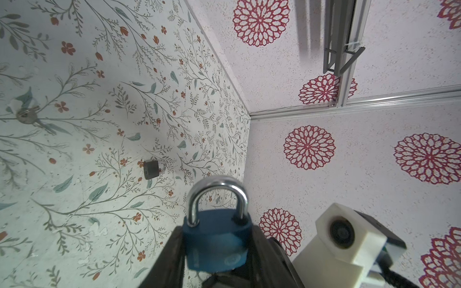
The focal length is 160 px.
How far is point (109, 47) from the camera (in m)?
0.277
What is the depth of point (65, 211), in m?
0.222
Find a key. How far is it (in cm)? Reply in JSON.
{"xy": [26, 115], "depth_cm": 19.4}
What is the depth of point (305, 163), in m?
0.718
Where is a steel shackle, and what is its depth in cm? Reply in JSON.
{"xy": [218, 181], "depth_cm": 8.1}
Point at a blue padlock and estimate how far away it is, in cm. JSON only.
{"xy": [216, 231], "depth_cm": 8.1}
